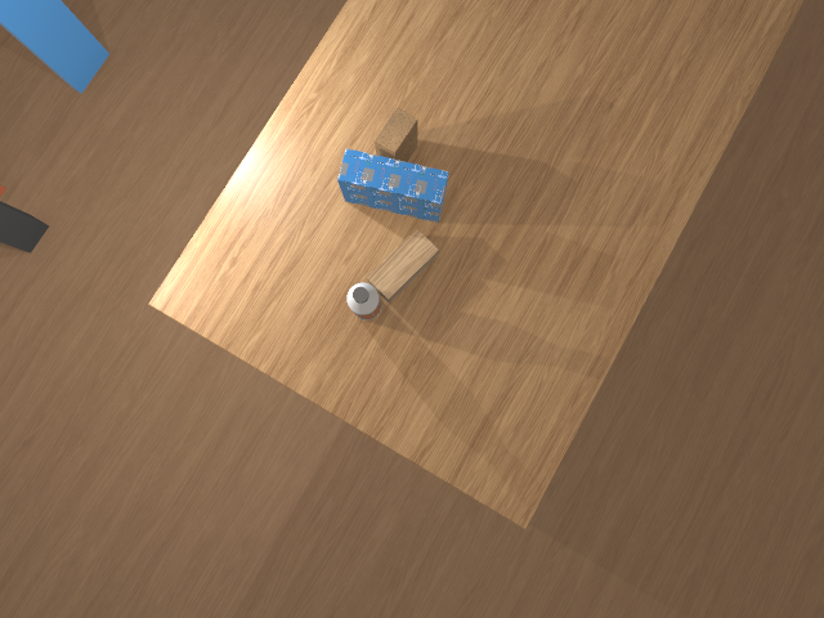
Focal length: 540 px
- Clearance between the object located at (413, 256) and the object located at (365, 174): 37 mm
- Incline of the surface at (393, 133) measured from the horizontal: 0°
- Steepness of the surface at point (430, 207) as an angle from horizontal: 89°
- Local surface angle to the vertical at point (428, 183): 90°
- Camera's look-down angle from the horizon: 82°
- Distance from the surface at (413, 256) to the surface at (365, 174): 193 mm
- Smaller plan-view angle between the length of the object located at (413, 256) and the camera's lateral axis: 45°
